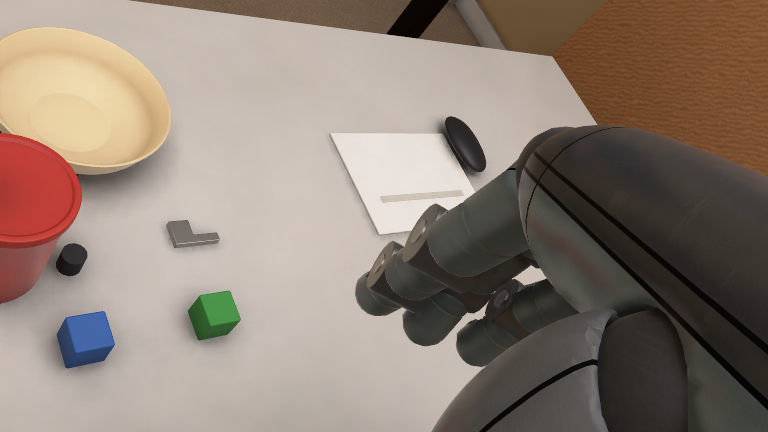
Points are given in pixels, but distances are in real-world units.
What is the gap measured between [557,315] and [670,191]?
122mm

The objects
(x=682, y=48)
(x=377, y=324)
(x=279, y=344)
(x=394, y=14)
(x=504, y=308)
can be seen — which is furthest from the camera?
(x=394, y=14)

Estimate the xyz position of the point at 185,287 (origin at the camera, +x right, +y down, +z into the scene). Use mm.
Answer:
(-194, 70, 693)

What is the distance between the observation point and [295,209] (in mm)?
833

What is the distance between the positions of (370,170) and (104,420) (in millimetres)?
476

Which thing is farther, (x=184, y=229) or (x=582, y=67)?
(x=582, y=67)

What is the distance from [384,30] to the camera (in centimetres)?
268.1

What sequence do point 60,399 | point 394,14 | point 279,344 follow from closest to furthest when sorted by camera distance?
point 60,399 → point 279,344 → point 394,14

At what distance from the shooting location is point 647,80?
165.1cm

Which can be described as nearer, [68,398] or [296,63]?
[68,398]

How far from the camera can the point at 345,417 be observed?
710 millimetres

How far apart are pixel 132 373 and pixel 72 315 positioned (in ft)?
0.24

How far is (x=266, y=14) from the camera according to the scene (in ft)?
7.63

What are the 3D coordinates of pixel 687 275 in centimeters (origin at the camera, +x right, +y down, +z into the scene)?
(3.6, 0.7, 8.5)

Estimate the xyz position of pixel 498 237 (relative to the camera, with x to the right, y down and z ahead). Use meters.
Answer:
(0.026, 0.005, 0.163)

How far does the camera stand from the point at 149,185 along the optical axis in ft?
2.42

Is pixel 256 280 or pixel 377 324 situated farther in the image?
pixel 377 324

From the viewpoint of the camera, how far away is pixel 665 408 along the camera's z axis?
0.261 feet

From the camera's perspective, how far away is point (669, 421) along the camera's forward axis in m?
0.08

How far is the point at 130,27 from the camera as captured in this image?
2.792 ft

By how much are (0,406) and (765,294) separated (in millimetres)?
594

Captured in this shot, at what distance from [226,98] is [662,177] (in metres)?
0.82

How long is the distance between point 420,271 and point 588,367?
0.363 ft
